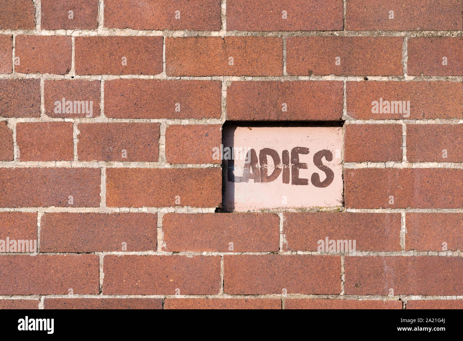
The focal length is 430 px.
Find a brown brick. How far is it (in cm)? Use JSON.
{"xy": [342, 230], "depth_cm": 84.3}
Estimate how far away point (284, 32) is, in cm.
84.4
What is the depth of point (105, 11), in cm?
84.2
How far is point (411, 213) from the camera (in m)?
0.84
